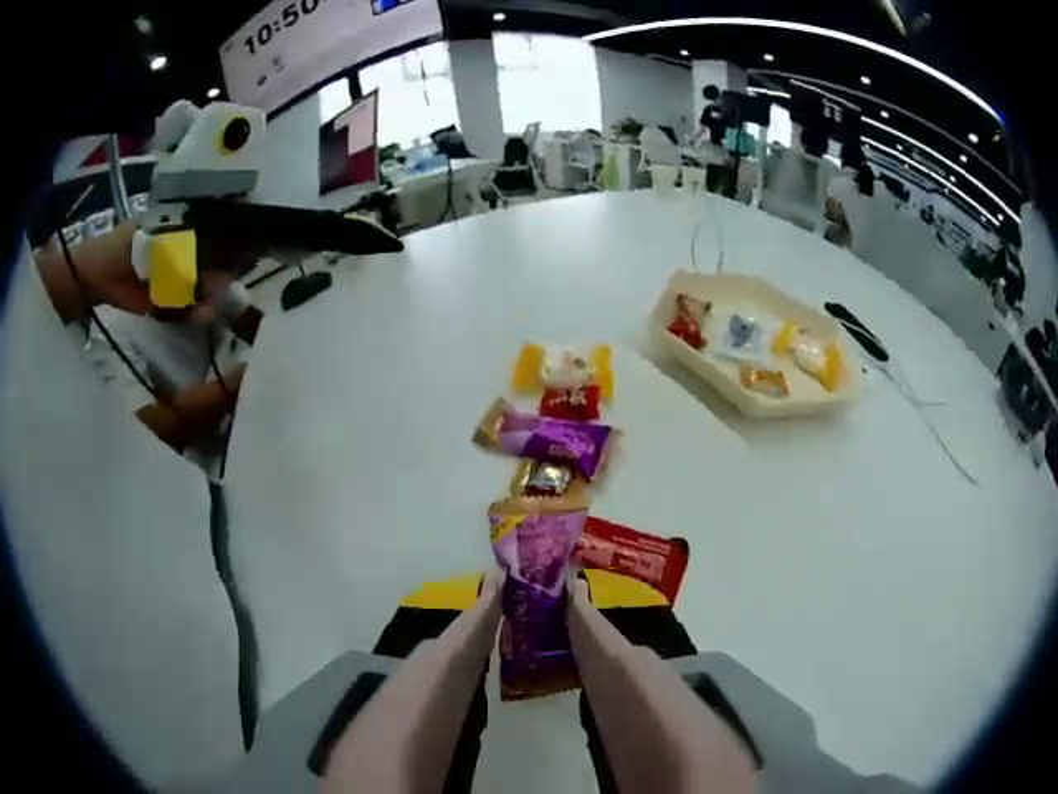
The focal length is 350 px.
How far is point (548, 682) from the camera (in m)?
0.097
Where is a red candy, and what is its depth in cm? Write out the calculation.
Location: (559, 404)
Opposite edges: (541, 402), (599, 402)
Apparent size = 599 - 541 = 58 px
True size ≈ 4.0 cm
Distance = focal length × true size / apparent size = 350 × 4.0 / 58 = 24.1 cm
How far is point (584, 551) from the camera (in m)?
0.161
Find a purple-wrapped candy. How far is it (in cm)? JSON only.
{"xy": [534, 533], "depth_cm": 12.5}
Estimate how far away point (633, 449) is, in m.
0.218
